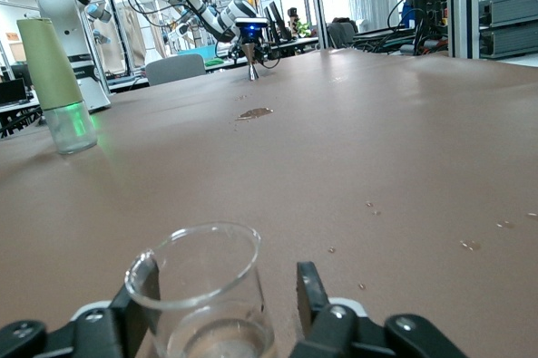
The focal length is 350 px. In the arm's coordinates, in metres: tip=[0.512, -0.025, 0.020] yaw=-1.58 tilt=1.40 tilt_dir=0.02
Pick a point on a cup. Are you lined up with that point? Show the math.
Cup: at (196, 287)
Spot straight below the gripper: (239, 327)
Offset right in the picture: about -0.017 m
Offset up in the picture: about 0.004 m
Picture right, in the arm's axes = (cos(yaw), sin(yaw)) = (cos(-1.58), sin(-1.58)) = (-0.009, -1.000)
Picture up, in the arm's axes = (-sin(yaw), cos(yaw)) = (1.000, -0.009)
Move = offset right * picture right + offset up * picture up = -0.017 * (-0.009, -1.000) + 0.004 * (1.000, -0.009) = (0.004, 0.017) m
Goal = tip + move = (0.512, -0.025) + (0.004, 0.017) = (0.516, -0.008) m
Distance to move = sqrt(0.004^2 + 0.017^2) = 0.017 m
Lined up (within 0.02 m)? 0.017 < 0.02, so yes
